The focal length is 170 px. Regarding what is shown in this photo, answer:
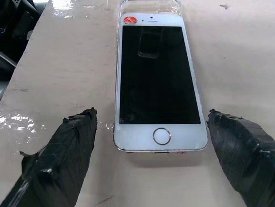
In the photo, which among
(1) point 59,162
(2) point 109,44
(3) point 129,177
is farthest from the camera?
(2) point 109,44

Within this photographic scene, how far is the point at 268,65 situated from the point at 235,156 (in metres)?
0.104

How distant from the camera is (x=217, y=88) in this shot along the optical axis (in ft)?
0.414

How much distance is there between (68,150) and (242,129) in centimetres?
7.0

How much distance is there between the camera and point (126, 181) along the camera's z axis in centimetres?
9.9

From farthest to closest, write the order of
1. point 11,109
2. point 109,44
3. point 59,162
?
point 109,44
point 11,109
point 59,162

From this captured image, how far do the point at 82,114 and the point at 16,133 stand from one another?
0.060 metres

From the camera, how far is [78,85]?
5.13 inches

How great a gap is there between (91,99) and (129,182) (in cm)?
6.2

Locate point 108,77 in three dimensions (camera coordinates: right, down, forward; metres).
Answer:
(-0.021, -0.020, 0.134)

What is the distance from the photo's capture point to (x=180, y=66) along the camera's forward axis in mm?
119

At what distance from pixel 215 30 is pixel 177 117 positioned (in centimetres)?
10.1

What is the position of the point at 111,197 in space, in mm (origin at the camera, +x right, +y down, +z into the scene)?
(-13, 53, 95)

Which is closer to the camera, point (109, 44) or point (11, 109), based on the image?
point (11, 109)

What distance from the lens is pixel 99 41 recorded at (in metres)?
0.151

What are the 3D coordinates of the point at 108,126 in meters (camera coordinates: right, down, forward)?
(-0.019, 0.016, 0.116)

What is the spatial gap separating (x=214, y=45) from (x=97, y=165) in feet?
0.437

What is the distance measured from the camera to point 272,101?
0.394 ft

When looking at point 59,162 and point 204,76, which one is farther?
point 204,76

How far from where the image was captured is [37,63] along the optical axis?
0.459 feet

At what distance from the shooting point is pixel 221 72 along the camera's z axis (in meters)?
0.132

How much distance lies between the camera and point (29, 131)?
115 mm

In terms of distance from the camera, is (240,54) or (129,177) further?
(240,54)
